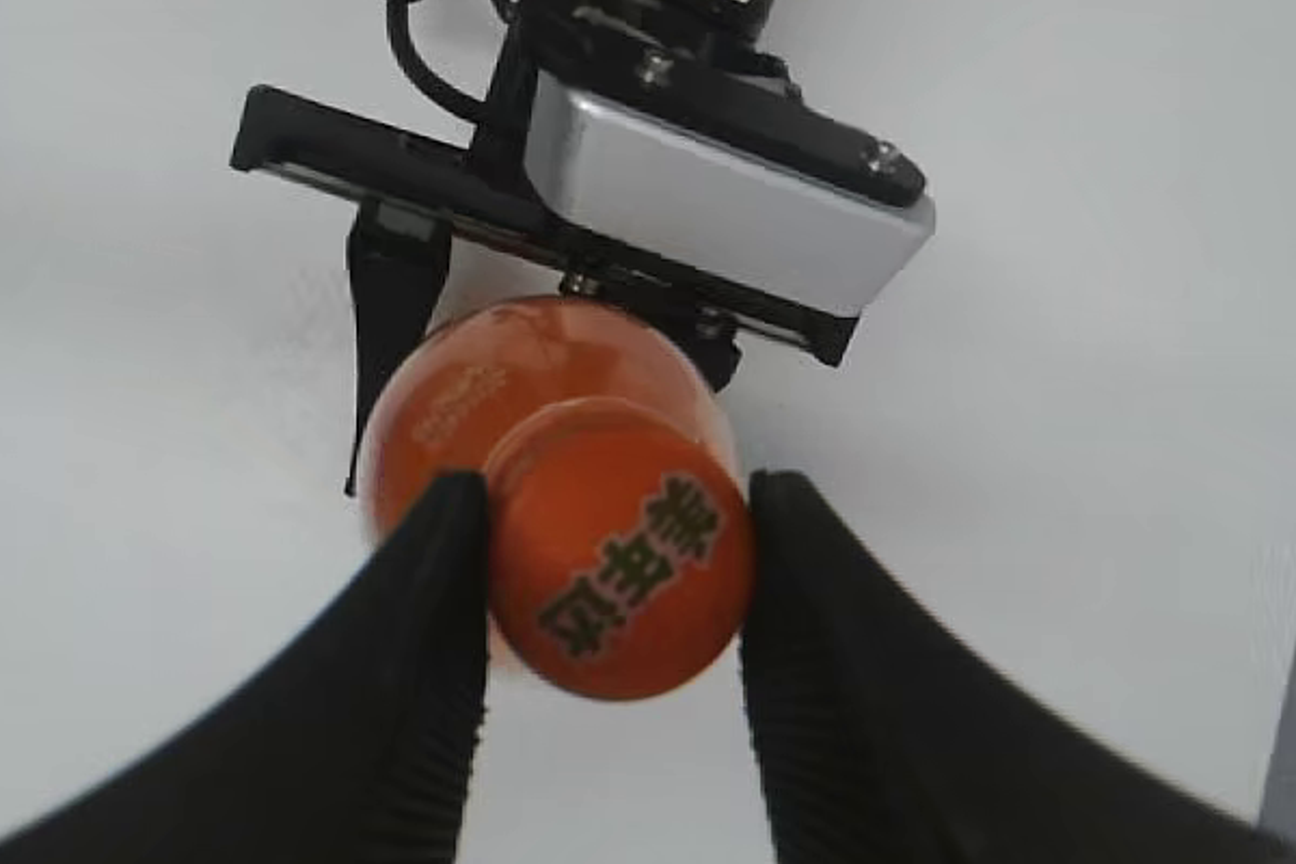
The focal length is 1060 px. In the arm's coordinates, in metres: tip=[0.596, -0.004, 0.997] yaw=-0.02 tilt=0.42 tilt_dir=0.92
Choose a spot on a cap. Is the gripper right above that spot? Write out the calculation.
Cap: at (621, 579)
Spot straight below the gripper: (620, 560)
Gap right in the image ≈ -0.004 m
Gap up in the image ≈ 0.003 m
Image right, in the arm's axes = (cos(yaw), sin(yaw)) = (cos(-0.02), sin(-0.02)) = (1.000, -0.020)
Image up, in the arm's axes = (-sin(yaw), cos(yaw)) = (0.020, 1.000)
Move = gap right × image right + gap up × image up = -0.004 × (1.000, -0.020) + 0.003 × (0.020, 1.000) = (-0.004, 0.003) m
Goal = tip + move = (0.596, -0.004) + (-0.004, 0.003) = (0.592, -0.001) m
Length of the move = √((-0.004)² + 0.003²) = 0.005 m
Lined up (within 0.02 m)? 0.005 < 0.02, so yes
